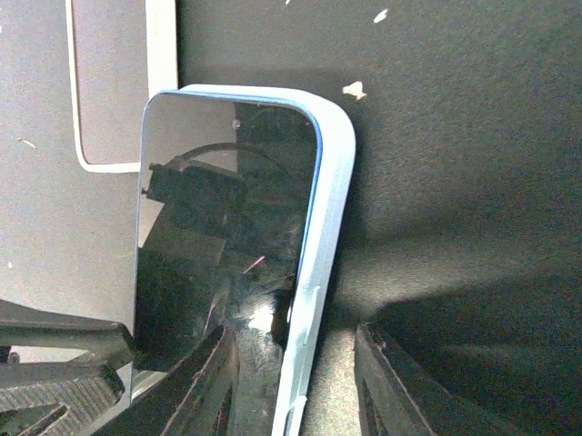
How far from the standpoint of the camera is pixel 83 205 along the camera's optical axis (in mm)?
211

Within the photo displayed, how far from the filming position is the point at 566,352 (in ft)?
0.228

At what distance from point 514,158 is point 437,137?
1.6 cm

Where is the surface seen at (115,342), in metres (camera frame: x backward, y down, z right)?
(-0.135, 0.047, -0.066)

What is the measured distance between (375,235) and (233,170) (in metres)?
0.044

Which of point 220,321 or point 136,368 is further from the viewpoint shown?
point 136,368

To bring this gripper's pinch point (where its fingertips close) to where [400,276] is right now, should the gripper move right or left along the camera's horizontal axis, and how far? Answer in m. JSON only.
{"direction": "right", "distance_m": 0.026}

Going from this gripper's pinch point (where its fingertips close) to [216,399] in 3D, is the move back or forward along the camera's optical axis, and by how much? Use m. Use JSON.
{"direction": "back", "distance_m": 0.021}

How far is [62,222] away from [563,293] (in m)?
0.264

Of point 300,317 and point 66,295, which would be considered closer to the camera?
point 300,317

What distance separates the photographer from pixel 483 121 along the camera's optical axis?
0.075 m

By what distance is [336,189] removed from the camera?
0.288 ft

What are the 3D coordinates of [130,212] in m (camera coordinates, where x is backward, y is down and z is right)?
(-0.175, -0.004, -0.077)

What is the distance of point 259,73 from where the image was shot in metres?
0.114

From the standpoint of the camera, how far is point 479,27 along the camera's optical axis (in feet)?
0.243

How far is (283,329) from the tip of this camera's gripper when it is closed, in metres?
0.006

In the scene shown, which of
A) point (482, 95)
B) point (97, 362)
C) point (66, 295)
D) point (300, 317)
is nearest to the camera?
point (482, 95)

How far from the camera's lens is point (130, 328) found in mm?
185

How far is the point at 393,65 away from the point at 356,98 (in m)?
0.012

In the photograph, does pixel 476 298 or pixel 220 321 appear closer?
pixel 476 298

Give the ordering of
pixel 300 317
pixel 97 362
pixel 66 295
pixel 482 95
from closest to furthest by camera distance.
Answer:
pixel 482 95, pixel 300 317, pixel 97 362, pixel 66 295

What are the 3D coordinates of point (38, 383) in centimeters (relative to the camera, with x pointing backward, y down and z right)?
(-10.7, 5.0, -7.6)

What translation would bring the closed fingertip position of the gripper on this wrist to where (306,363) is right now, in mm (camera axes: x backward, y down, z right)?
(-9, 9, 3)

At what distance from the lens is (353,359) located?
10.1 cm

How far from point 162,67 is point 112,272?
117 mm

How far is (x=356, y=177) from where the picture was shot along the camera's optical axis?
95 mm

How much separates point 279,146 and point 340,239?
3.1 centimetres
